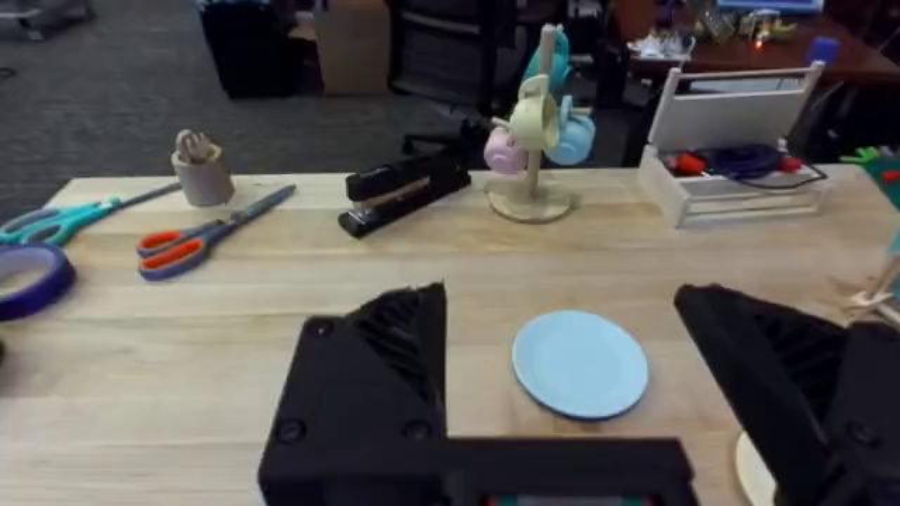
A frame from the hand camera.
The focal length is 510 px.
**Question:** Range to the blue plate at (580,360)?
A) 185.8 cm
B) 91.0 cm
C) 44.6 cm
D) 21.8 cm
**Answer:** C

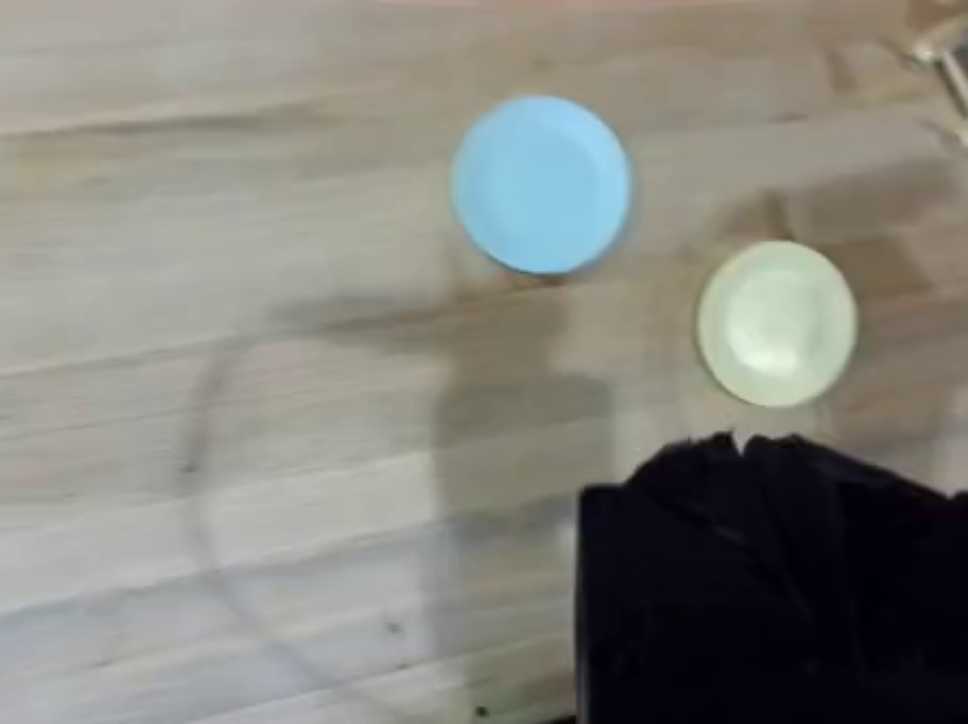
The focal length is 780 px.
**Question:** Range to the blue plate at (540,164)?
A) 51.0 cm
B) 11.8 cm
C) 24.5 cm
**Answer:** A

